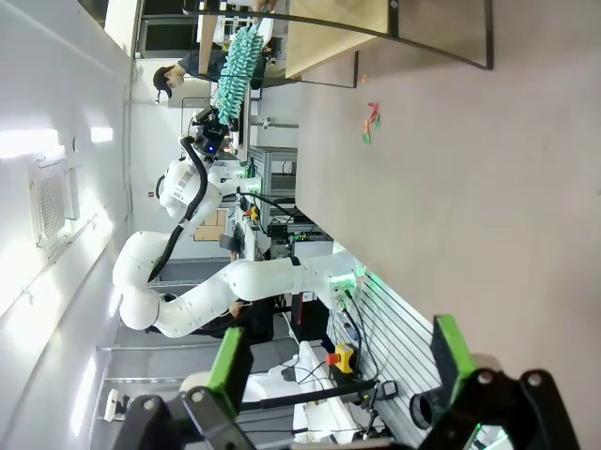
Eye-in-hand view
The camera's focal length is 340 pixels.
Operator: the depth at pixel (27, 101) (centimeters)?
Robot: 189.2 centimeters.
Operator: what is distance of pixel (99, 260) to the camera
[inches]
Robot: Somewhere near 151.4 inches.
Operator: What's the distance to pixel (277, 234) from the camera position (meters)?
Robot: Depth: 2.513 meters.
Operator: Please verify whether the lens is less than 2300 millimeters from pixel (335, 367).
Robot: yes
